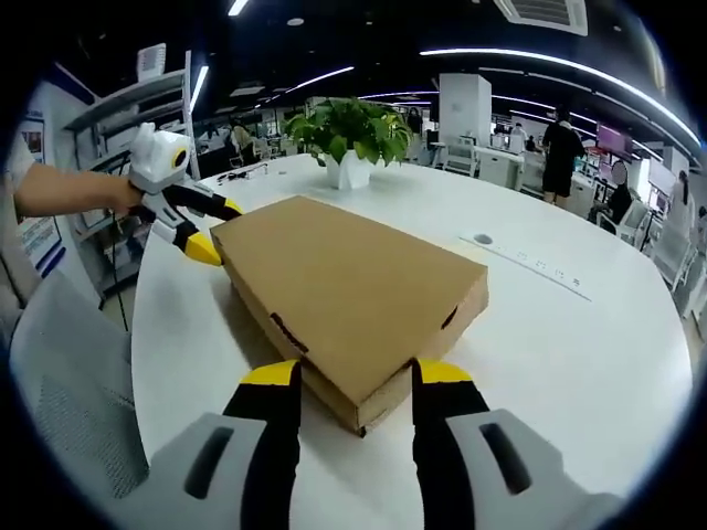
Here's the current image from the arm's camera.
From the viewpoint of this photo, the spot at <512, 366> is 0.18m away.
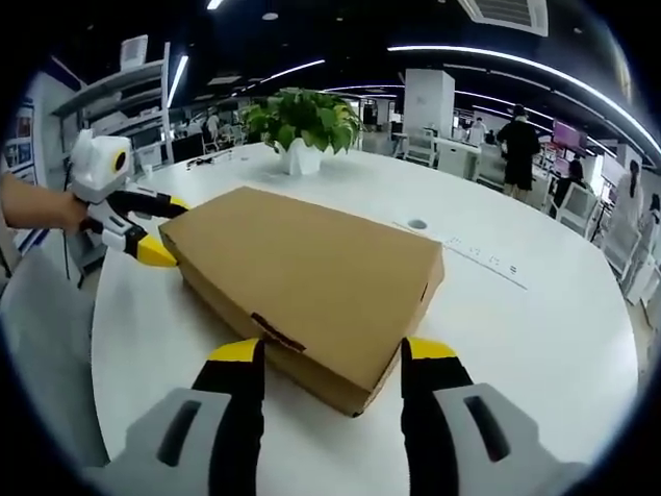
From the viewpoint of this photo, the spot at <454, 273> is 0.29m away.
